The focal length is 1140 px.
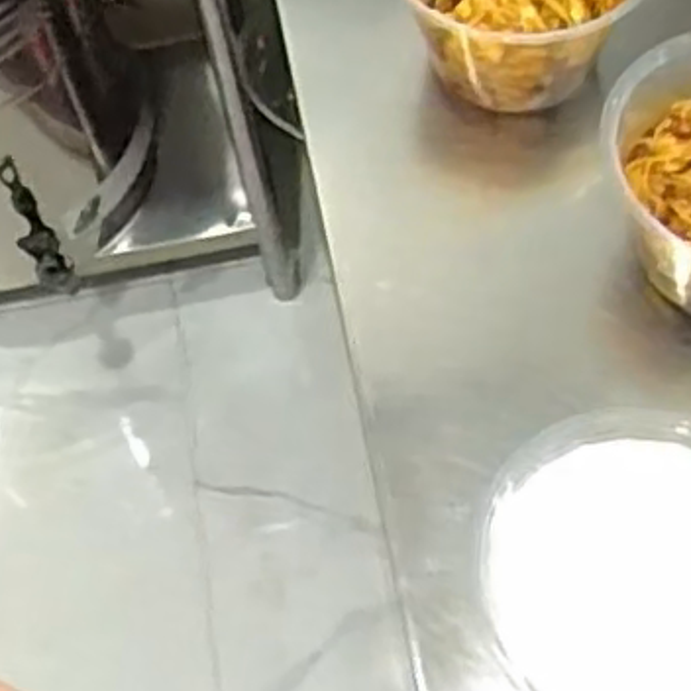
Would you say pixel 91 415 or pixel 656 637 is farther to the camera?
pixel 91 415

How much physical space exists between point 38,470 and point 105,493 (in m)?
0.095

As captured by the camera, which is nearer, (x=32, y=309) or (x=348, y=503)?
(x=348, y=503)

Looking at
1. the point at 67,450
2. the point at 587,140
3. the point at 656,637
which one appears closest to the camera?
the point at 656,637

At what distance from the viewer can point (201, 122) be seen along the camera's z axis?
1489mm

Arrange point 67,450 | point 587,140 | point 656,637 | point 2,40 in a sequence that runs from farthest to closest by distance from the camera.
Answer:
point 67,450
point 2,40
point 587,140
point 656,637

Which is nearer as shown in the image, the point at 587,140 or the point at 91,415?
the point at 587,140

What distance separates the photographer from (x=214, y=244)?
1.421 meters

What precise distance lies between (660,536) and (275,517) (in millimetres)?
978

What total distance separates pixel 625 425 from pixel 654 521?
0.042 m

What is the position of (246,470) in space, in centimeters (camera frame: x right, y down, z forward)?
(-12.4, 15.5, 144.6)

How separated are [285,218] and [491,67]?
0.931 metres

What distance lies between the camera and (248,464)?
57.09 inches

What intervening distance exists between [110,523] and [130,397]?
160 mm

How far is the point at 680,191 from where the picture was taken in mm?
536

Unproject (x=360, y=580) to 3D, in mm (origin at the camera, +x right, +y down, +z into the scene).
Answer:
(17, 275, 1366)

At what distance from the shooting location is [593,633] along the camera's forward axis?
0.462 metres

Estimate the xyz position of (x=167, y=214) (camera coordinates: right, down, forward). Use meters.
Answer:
(-0.220, -0.162, 1.406)

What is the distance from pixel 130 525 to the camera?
146.2 centimetres

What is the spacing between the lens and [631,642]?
0.457 meters

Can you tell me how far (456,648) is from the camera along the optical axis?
50.1 centimetres

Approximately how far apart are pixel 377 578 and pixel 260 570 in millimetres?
149

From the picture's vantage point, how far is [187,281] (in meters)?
1.572
